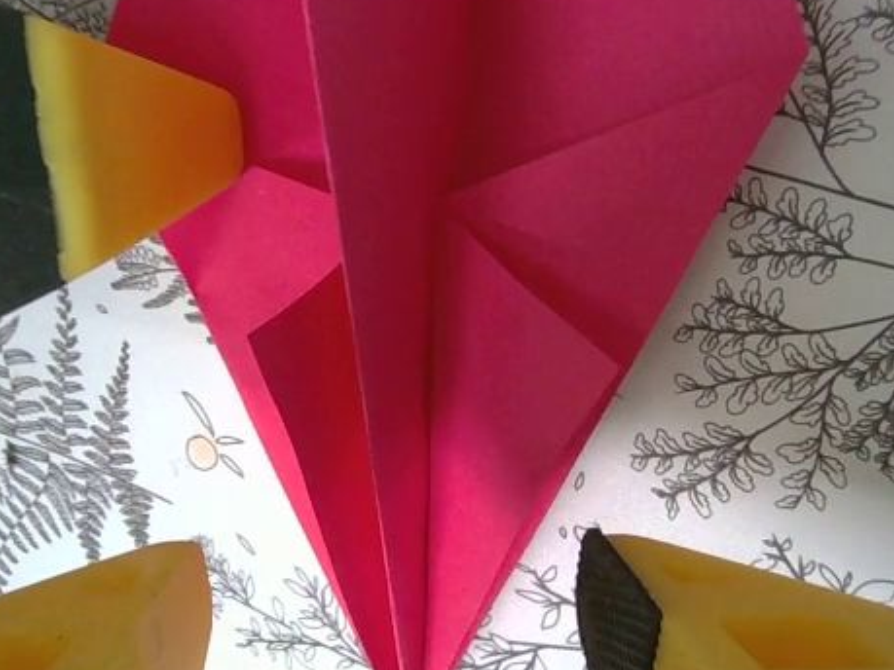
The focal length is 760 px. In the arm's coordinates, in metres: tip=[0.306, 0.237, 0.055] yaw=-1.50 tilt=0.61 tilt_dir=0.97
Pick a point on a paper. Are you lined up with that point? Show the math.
Paper: pixel (507, 39)
Going straight down, the gripper lands at: (467, 511)
Gap right in the picture ≈ 0.003 m
Gap up in the picture ≈ 0.070 m
Picture right, in the arm's axes = (cos(yaw), sin(yaw)) = (cos(-1.50), sin(-1.50)) = (0.071, -0.997)
Picture up, in the arm's axes = (-sin(yaw), cos(yaw)) = (0.997, 0.071)
Move = gap right · picture right + gap up · picture up = 0.003 · (0.071, -0.997) + 0.070 · (0.997, 0.071) = (0.070, 0.002) m
New position = tip + move = (0.306, 0.237) + (0.070, 0.002) = (0.376, 0.239) m
Length of the move = √(0.070² + 0.002²) = 0.070 m
Lined up (within 0.02 m)? 0.070 ≥ 0.02, so no
